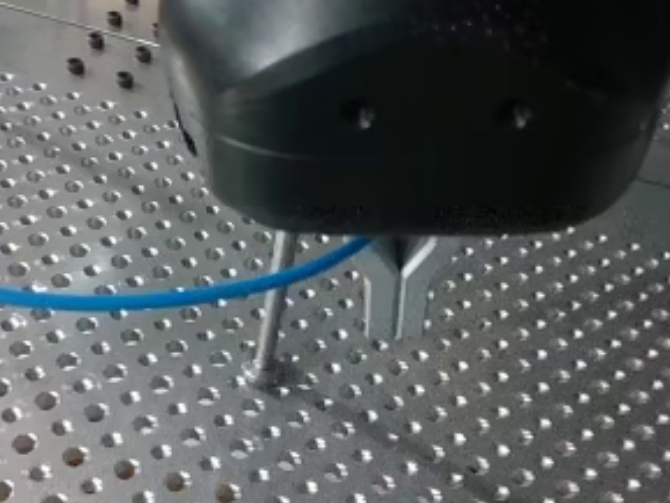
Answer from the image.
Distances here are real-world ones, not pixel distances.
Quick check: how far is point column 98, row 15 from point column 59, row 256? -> roughly 0.215 meters
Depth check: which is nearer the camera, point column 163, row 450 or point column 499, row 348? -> Pretty sure it's point column 163, row 450.
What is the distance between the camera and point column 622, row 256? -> The camera is 0.414 meters from point column 622, row 256.
